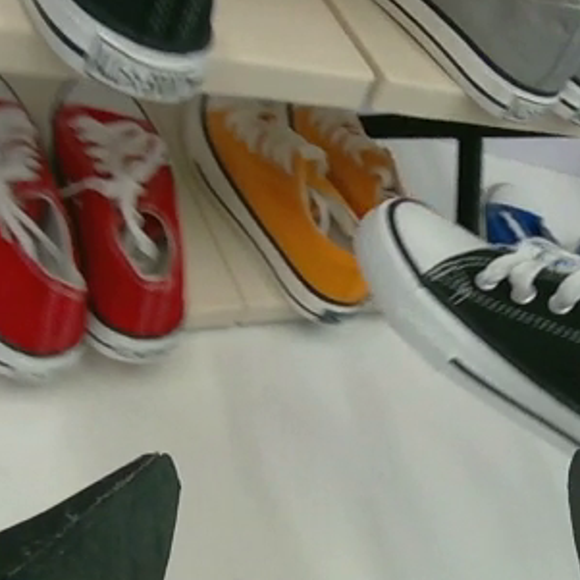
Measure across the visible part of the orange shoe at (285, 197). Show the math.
Actual size ~ 8.0 cm
Opposite edges: (243, 229), (327, 167)
Apparent size = sqrt((327 - 243)**2 + (229 - 167)**2) = 104 px
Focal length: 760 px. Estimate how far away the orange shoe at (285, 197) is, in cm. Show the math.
Distance = focal length * actual size / apparent size = 760 * 8.0 / 104 = 58.5 cm
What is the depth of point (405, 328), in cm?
33.5
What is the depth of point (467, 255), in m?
0.32
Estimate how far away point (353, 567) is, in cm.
50.7
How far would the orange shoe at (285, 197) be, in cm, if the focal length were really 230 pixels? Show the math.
Distance = focal length * actual size / apparent size = 230 * 8.0 / 104 = 17.7 cm
